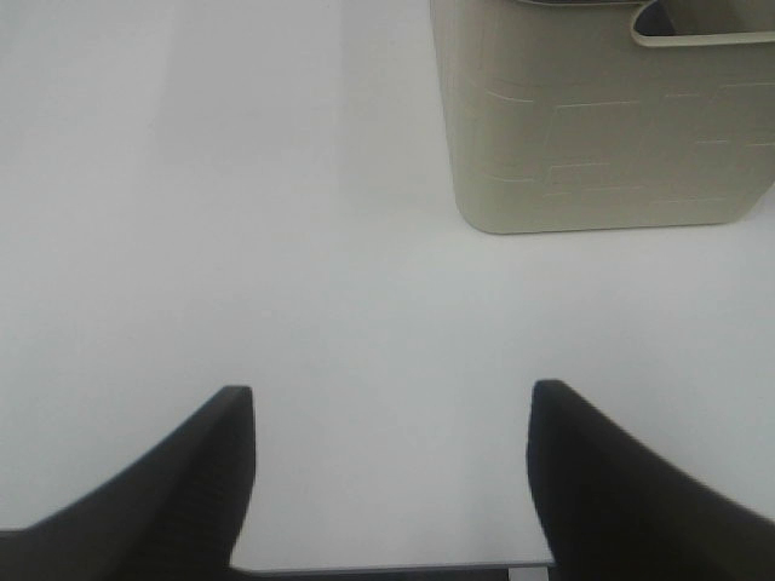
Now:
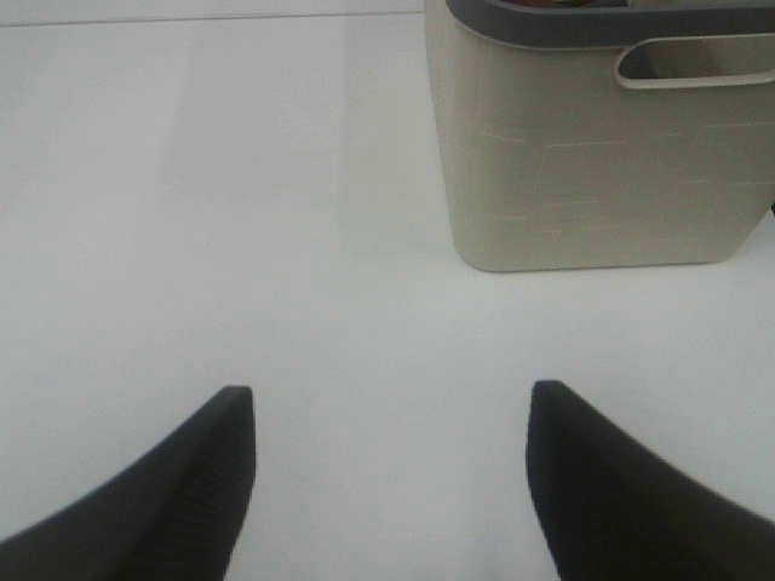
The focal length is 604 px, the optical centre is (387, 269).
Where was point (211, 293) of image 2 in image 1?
[210, 257]
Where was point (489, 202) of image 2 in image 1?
[495, 165]
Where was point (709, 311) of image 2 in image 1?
[718, 274]
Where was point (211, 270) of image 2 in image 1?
[210, 233]
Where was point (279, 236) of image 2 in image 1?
[278, 198]
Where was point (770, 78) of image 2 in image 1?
out of view
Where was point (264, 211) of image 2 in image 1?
[263, 171]
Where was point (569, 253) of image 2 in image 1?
[577, 215]
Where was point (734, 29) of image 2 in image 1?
out of view
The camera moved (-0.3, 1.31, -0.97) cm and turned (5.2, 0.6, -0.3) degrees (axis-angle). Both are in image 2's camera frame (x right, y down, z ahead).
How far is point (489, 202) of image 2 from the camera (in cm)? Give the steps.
Same point in image 1: (495, 165)
Lens distortion: small
Without the rotation = (495, 165) rotated by (-5.2, -0.6, 0.3) degrees = (488, 221)
Shift in y = 221 - 202 = 19 px
Pixels from centre = 221 - 269 = -48 px
Depth = (focal length × move down - pixels from centre × move ahead) / shift = (604 × 1.31 - (-48) × (-0.97)) / 19 = (791.24 - 46.56) / 19 = 744.68 / 19 = 39.2 cm
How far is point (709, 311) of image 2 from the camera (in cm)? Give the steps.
Same point in image 1: (718, 274)
Lens distortion: small
Without the rotation = (718, 274) rotated by (-5.2, -0.6, 0.3) degrees = (711, 331)
Shift in y = 331 - 311 = 20 px
Pixels from centre = 331 - 269 = 62 px
Depth = (focal length × move down - pixels from centre × move ahead) / shift = (604 × 1.31 - 62 × (-0.97)) / 20 = (791.24 - (-60.14)) / 20 = 851.38 / 20 = 42.6 cm
